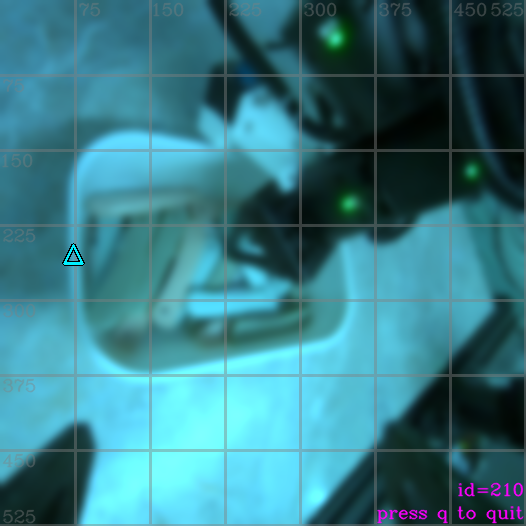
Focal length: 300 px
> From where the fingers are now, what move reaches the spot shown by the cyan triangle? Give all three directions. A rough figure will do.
4 in to the left, 1 in up, 4 in forward
